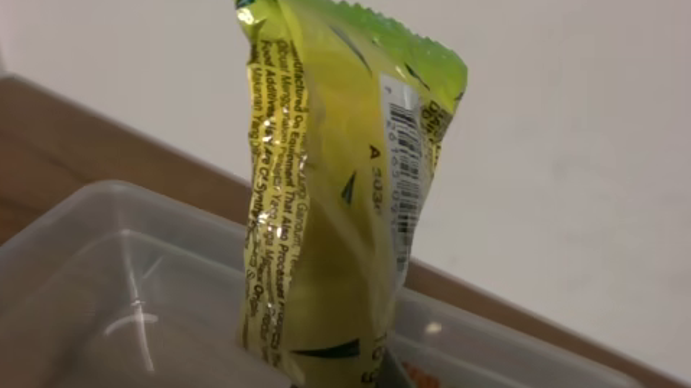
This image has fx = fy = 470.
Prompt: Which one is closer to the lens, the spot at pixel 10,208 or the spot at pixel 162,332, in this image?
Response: The spot at pixel 162,332.

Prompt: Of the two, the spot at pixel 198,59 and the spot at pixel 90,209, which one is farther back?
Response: The spot at pixel 198,59.

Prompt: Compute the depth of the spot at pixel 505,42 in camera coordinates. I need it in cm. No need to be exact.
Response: 28 centimeters.

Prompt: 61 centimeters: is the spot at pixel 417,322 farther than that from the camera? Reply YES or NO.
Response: NO.

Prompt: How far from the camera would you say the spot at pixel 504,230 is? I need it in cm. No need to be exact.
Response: 35 centimeters.

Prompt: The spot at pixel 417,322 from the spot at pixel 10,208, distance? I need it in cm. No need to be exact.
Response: 32 centimeters.

